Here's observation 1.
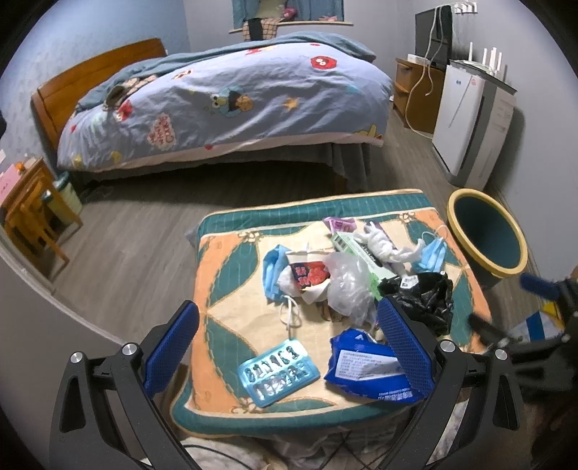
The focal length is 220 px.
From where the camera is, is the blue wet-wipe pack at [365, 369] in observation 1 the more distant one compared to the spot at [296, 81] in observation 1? No.
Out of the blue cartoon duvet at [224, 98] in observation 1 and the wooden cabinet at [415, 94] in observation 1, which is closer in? The blue cartoon duvet is nearer the lens.
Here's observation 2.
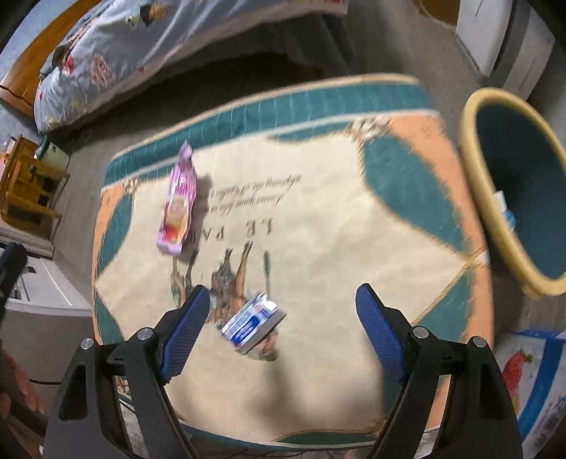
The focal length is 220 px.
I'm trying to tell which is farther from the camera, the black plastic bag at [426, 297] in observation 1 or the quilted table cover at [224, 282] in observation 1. The quilted table cover.
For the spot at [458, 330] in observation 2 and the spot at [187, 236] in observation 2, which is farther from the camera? The spot at [187, 236] in observation 2.
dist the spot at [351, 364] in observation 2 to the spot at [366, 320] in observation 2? It comes to 3.6 inches.
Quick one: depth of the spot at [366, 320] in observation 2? Approximately 3.8 inches.
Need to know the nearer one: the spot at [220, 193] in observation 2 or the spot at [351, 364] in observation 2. It's the spot at [351, 364] in observation 2.
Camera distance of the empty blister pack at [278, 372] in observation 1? I'd say 10.2 inches.
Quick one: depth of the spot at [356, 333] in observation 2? About 6.4 inches from the camera.
